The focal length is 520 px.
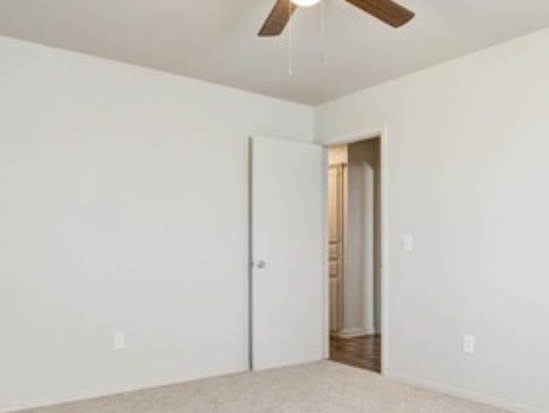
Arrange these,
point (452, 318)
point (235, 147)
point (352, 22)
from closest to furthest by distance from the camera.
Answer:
point (352, 22) < point (452, 318) < point (235, 147)

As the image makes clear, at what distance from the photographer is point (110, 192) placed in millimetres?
3770

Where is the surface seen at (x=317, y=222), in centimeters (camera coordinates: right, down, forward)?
(39, 16, 484)

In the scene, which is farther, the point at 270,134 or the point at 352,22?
the point at 270,134

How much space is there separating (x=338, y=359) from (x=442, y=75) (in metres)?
2.63

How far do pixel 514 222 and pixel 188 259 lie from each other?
7.75 feet

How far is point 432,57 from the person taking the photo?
378cm

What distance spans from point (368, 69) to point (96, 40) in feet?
6.29

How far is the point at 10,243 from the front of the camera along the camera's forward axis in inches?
132

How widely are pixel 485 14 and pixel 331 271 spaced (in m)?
3.67

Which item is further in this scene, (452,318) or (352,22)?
(452,318)

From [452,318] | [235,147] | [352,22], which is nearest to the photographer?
[352,22]

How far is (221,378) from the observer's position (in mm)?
4047

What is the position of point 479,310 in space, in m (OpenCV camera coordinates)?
(1.41, 0.72, 3.56)

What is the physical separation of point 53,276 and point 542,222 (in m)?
3.18

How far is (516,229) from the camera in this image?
11.1 ft

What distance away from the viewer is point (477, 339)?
355 cm

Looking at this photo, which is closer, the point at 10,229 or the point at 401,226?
the point at 10,229

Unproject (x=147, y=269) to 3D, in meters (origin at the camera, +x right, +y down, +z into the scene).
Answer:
(-0.95, 0.48, 3.90)

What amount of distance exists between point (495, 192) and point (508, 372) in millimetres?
1183

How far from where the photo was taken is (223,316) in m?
4.26

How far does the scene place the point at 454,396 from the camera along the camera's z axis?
3616mm

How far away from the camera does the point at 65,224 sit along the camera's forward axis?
11.7 feet
